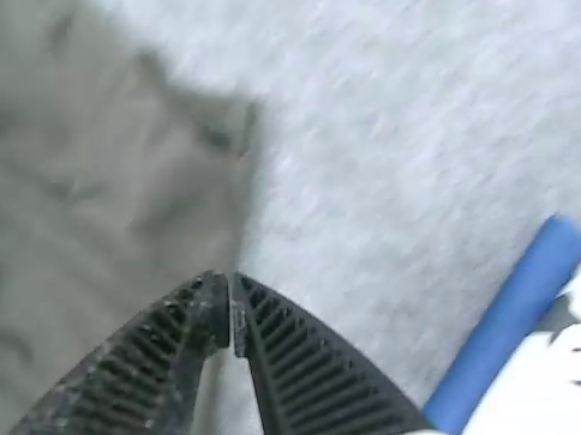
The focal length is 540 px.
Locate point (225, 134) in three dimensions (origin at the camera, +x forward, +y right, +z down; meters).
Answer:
(0.238, -0.029, -0.036)

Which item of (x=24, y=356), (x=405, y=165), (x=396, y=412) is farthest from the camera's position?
(x=405, y=165)

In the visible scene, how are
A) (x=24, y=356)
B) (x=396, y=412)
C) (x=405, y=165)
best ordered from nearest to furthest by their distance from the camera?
(x=396, y=412) → (x=24, y=356) → (x=405, y=165)

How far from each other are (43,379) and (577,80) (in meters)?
0.28

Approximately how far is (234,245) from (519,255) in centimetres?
13.9

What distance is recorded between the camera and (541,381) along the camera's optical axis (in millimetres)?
231

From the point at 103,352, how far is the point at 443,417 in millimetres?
181

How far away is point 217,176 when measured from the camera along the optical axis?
0.778ft

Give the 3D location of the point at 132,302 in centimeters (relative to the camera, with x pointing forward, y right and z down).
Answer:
(22.9, -6.7, 3.6)

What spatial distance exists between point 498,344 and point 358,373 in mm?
168

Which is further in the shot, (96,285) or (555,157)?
(555,157)

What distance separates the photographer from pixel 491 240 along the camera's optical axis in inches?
10.56

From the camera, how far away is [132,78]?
8.99 inches

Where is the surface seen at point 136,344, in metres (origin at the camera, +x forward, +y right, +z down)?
(0.104, -0.030, 0.025)

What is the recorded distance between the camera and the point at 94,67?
0.737 feet

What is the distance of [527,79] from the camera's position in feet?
0.89

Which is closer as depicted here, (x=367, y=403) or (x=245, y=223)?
(x=367, y=403)

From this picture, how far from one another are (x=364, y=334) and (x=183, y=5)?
6.57 inches

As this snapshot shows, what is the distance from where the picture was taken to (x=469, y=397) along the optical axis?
9.34 inches

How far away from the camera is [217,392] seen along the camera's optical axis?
237mm

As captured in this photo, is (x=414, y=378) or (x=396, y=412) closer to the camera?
(x=396, y=412)

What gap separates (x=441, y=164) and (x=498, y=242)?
4.8 cm

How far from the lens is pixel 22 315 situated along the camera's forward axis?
0.22 metres
